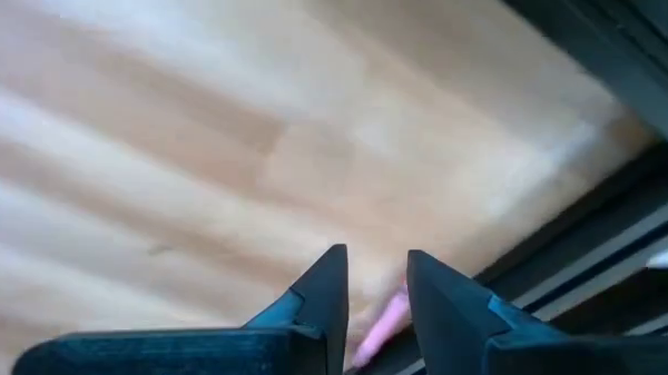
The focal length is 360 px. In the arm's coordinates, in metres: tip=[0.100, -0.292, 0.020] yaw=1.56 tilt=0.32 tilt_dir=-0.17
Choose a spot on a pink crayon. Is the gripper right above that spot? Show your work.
Pink crayon: pixel (373, 327)
Going straight down, the gripper lands at: (386, 202)
Gap right in the picture ≈ -0.001 m
Gap up in the picture ≈ -0.082 m
Picture right, in the arm's axes = (cos(yaw), sin(yaw)) = (cos(1.56), sin(1.56)) = (0.011, 1.000)
Picture up, in the arm's axes = (-sin(yaw), cos(yaw)) = (-1.000, 0.011)
Move = gap right * picture right + gap up * picture up = -0.001 * (0.011, 1.000) + (-0.082) * (-1.000, 0.011) = (0.082, -0.002) m
Goal = tip + move = (0.100, -0.292) + (0.082, -0.002) = (0.182, -0.294) m
Length of the move = sqrt(0.082^2 + (-0.002)^2) = 0.082 m
Lined up (within 0.02 m)? 0.082 >= 0.02, so no
